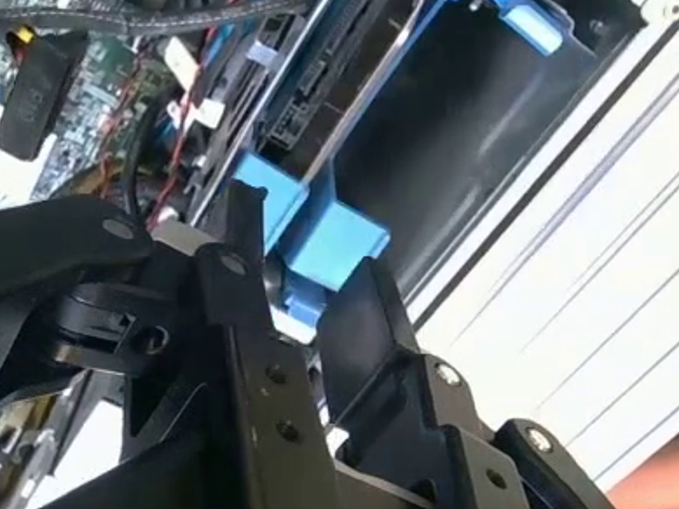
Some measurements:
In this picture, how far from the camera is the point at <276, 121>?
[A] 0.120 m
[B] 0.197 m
[B]

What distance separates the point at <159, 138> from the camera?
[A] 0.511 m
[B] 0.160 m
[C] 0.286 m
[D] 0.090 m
[C]

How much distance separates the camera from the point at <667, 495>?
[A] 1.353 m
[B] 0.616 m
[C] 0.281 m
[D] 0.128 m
[B]

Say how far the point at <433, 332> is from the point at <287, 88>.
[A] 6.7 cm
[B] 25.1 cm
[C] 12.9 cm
[B]

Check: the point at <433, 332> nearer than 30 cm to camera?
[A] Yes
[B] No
[B]

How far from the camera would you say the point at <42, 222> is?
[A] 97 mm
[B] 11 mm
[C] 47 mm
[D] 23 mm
[A]

